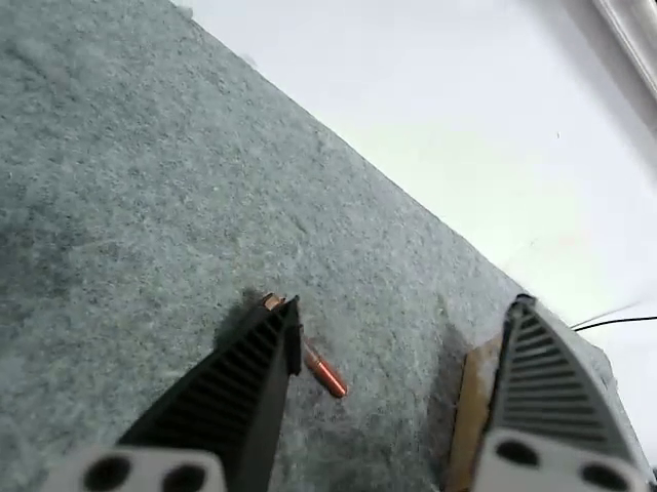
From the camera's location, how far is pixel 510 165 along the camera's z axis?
518 millimetres

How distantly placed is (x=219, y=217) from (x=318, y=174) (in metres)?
0.145

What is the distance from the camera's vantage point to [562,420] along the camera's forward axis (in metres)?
0.081

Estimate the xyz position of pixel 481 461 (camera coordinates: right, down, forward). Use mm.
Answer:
(24, 34, 72)

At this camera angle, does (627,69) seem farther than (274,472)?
Yes

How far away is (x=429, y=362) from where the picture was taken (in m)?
0.369

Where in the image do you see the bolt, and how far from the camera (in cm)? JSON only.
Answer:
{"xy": [323, 375], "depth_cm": 26.8}

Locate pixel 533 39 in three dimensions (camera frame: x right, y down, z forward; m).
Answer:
(0.186, -0.187, 0.422)

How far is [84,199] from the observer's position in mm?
226

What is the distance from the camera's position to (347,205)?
41.9 centimetres

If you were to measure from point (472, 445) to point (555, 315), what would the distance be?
0.463 metres

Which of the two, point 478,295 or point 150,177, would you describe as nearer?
point 150,177

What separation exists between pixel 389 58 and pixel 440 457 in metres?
0.340

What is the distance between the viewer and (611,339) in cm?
75.6

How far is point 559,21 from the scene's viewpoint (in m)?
0.409

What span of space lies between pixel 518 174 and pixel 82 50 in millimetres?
441

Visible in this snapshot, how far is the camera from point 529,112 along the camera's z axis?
0.473m

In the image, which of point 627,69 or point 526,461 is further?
point 627,69
